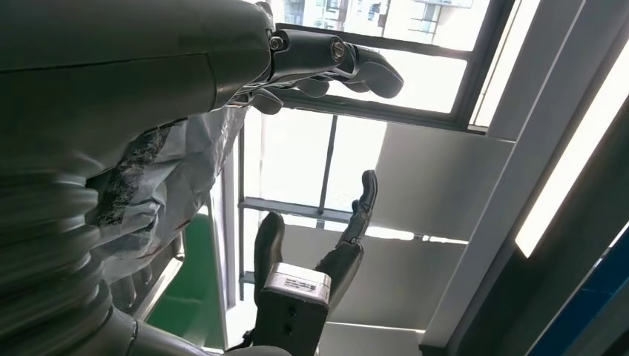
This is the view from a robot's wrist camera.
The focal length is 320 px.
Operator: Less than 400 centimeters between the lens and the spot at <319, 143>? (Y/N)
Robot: Y.
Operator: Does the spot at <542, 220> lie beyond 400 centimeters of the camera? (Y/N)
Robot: N.
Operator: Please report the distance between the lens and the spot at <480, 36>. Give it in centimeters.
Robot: 261.0 centimeters.
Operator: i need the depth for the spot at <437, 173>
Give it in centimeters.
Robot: 305.5 centimeters.
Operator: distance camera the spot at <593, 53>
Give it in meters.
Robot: 2.359 meters.
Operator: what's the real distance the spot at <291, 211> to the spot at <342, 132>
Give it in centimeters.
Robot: 108.7 centimeters.
